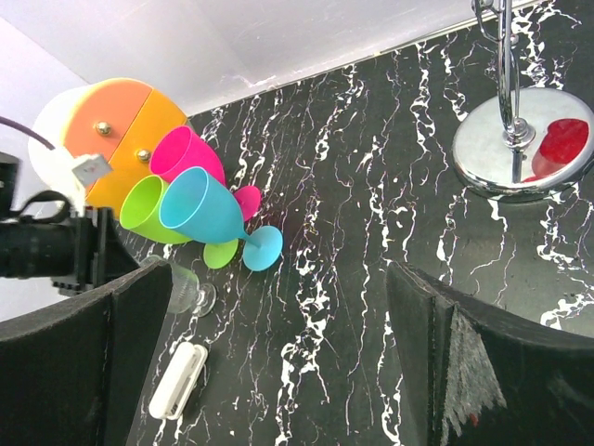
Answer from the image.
If the camera pans right, will the pink cup @ <197, 155> drift toward the middle of the frame?
Answer: no
If the gripper's shell got scuffed by the pink cup @ <197, 155>, which side, right or left in the camera's view, would the scuff most likely be on?
Answer: left
Are both of these false from the camera's view: 'the green cup @ <139, 216> is right of the gripper' and 'the gripper is left of the green cup @ <139, 216>'?
Answer: yes
